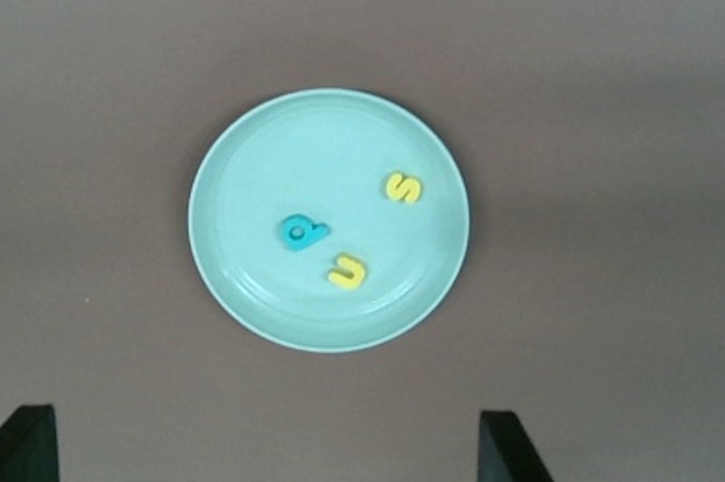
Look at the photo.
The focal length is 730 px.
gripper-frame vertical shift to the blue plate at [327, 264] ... down: 5.9 cm
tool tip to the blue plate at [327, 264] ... 37.7 cm
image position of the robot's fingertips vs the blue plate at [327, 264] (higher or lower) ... lower
